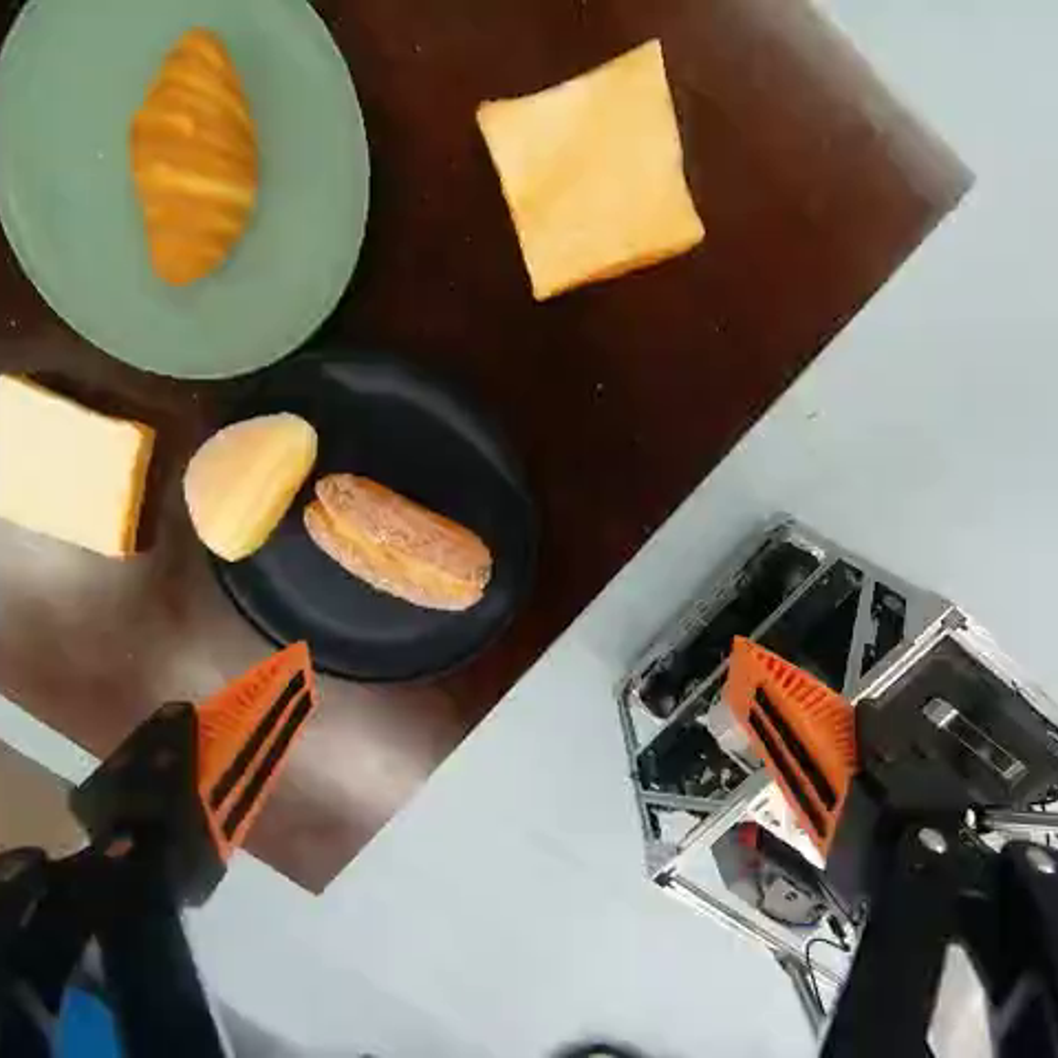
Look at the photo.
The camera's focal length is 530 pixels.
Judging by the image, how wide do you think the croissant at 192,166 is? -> Maybe 8.2 cm.
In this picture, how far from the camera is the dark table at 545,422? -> Close to 38.3 cm.
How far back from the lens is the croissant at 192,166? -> Somewhere near 32.6 cm.
